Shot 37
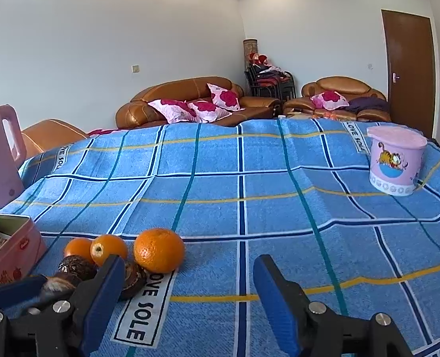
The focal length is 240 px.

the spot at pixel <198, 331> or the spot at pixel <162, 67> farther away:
the spot at pixel <162, 67>
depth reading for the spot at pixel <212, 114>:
2.56 meters
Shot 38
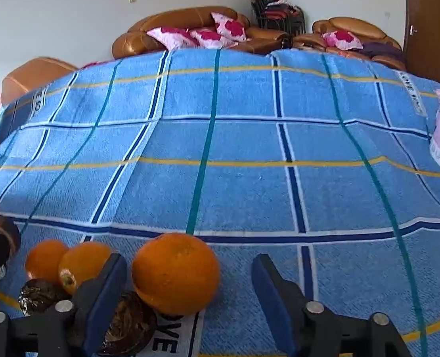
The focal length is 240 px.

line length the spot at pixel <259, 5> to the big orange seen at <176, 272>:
4.07 meters
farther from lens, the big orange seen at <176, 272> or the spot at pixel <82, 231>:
the spot at pixel <82, 231>
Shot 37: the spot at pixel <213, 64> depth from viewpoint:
3.53 meters
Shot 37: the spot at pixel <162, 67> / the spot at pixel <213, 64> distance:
1.02 meters
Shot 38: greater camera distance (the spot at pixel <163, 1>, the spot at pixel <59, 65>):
the spot at pixel <163, 1>
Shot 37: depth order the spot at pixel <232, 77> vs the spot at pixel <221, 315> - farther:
the spot at pixel <232, 77>
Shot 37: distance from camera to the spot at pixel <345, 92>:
3.11 meters
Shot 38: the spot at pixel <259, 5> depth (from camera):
3.05 meters
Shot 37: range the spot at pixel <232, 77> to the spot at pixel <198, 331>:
4.20 meters
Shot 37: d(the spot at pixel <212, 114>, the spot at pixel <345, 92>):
2.13 meters
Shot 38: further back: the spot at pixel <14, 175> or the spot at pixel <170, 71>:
the spot at pixel <170, 71>
